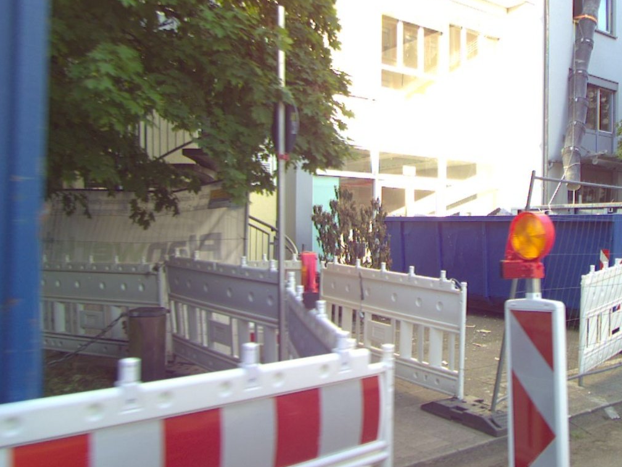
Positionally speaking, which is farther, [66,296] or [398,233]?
[398,233]

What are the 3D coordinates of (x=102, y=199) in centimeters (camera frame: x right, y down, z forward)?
(-238, -38, 723)

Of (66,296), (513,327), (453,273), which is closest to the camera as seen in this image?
(66,296)

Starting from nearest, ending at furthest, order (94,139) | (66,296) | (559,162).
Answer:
(94,139)
(66,296)
(559,162)

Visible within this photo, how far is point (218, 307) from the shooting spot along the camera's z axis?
5366 mm

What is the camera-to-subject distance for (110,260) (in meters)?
6.65

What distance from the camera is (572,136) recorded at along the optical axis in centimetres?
1637

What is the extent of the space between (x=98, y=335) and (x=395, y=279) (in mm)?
3289

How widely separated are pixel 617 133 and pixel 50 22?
2038 centimetres

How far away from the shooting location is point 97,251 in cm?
721

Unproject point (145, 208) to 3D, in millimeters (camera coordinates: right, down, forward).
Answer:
(-1814, -263, 6942)

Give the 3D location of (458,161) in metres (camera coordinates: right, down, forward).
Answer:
(4.49, -2.10, 18.37)

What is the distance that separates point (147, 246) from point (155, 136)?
4399 millimetres

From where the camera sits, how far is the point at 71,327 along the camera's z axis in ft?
22.9

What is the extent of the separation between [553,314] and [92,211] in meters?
7.43

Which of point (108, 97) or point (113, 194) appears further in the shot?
point (113, 194)

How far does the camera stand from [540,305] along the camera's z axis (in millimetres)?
9744

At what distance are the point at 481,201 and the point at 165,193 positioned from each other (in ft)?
42.7

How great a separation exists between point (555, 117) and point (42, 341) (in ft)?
47.9

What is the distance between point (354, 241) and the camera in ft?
36.4

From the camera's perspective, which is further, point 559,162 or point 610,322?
point 559,162

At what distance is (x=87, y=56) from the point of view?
3739 millimetres

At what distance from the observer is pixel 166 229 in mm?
6680
